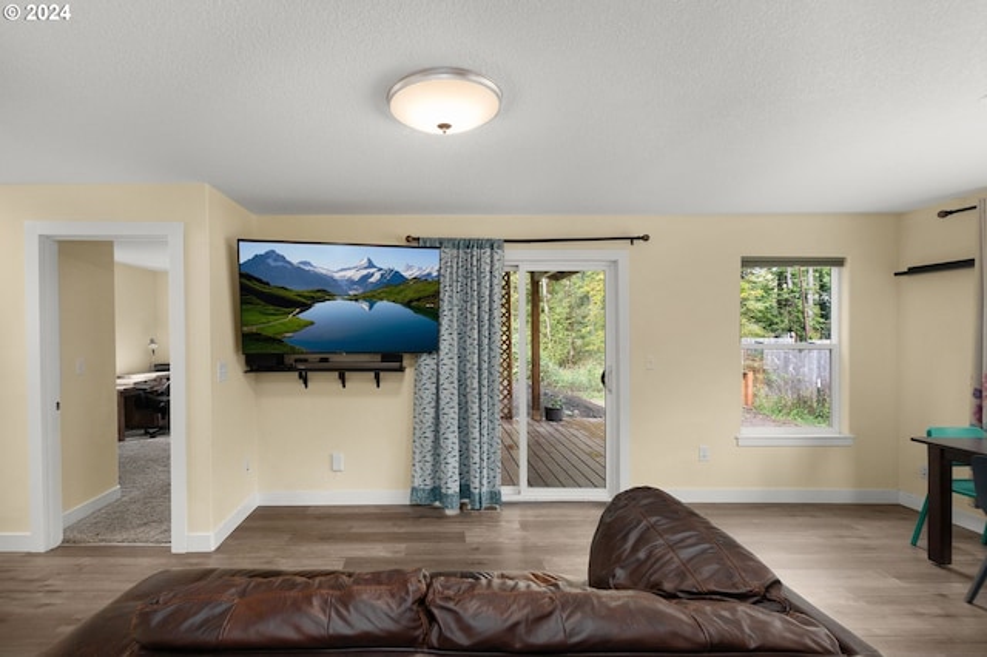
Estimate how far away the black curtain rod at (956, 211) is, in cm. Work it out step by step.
Edge pixels: (936, 215), (977, 208)
Physical size ≈ 29.9 cm
Apparent size = √((977 − 936)² + (215 − 208)²) = 42 px
Focal length ≈ 460 px
Depth = focal length × physical size / apparent size = 460 × 29.9 / 42 = 327.5 cm
